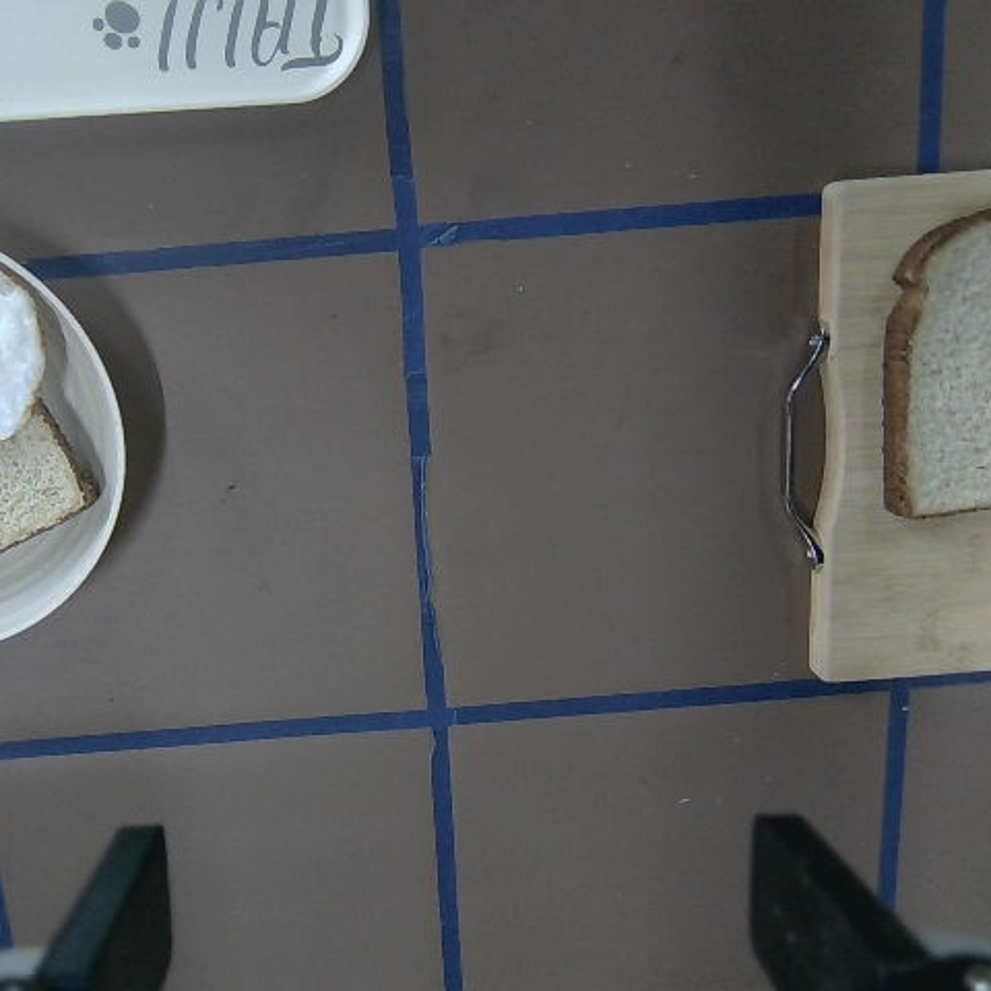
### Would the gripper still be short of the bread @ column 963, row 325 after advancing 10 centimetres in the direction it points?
Yep

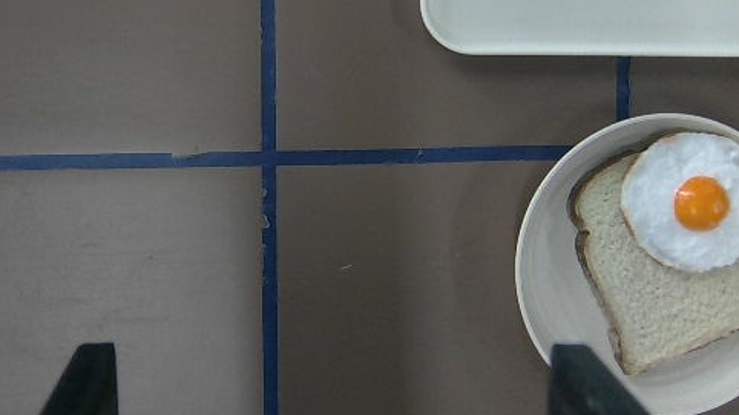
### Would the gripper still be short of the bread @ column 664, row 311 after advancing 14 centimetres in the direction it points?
Yep

